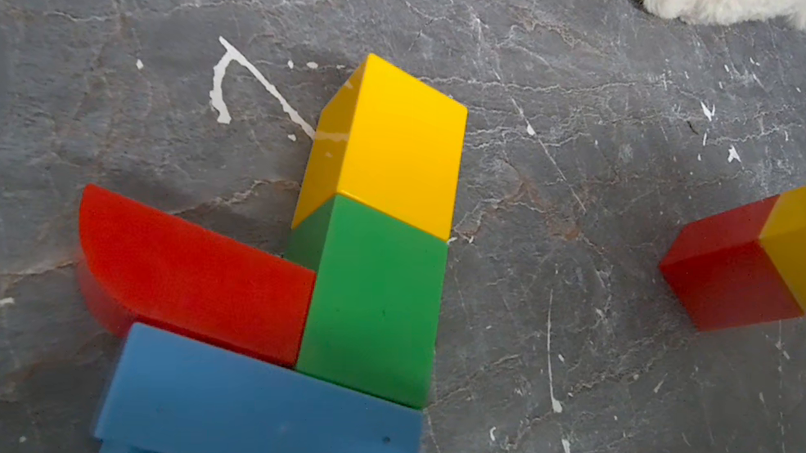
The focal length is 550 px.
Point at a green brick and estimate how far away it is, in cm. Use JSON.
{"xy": [378, 264], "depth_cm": 12.6}
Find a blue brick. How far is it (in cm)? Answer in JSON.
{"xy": [323, 444], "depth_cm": 10.9}
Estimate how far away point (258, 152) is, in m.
0.154
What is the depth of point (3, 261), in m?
0.119
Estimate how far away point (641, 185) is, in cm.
23.2
